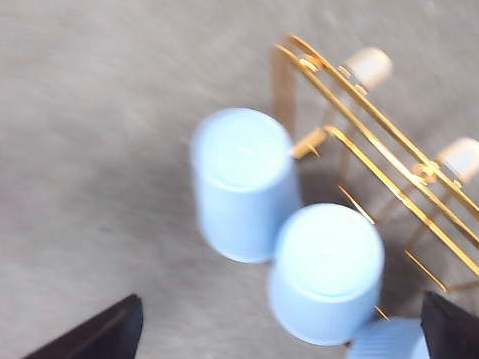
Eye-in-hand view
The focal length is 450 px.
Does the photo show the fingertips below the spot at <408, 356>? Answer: no
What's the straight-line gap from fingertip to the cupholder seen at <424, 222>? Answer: 310 mm
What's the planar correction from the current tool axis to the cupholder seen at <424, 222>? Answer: right 128 mm, down 94 mm
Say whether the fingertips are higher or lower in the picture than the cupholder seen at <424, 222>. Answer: lower
